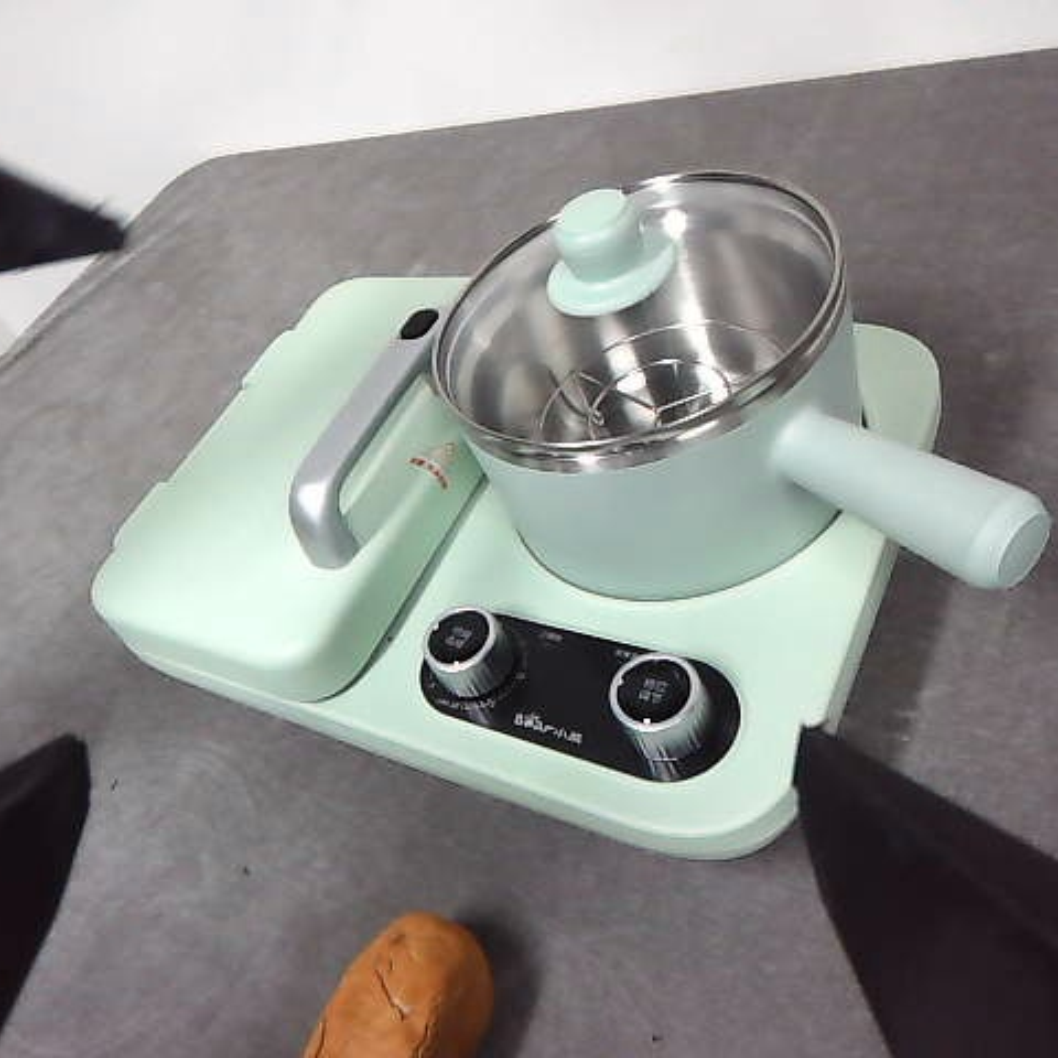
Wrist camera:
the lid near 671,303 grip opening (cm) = 9.7
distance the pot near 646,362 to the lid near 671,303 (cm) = 2.5
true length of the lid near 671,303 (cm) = 15.2
